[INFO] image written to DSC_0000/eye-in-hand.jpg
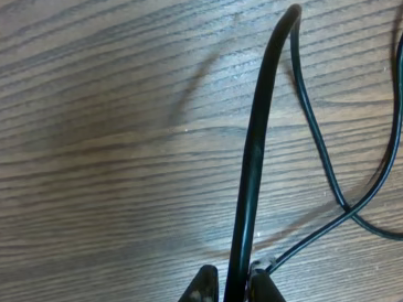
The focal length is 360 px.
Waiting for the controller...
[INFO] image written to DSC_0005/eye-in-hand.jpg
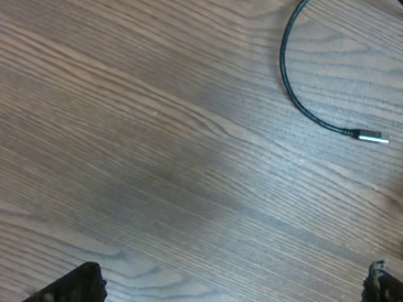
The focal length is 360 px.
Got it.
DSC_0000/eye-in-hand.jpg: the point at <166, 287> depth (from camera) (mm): 247
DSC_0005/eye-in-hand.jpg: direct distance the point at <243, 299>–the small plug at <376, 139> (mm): 209
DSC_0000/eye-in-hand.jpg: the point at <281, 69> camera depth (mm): 220
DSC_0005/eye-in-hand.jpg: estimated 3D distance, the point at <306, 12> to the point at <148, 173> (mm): 218
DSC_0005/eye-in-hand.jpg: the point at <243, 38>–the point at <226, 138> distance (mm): 97
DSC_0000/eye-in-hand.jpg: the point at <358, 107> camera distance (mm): 229
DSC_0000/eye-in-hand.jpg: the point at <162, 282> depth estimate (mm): 246
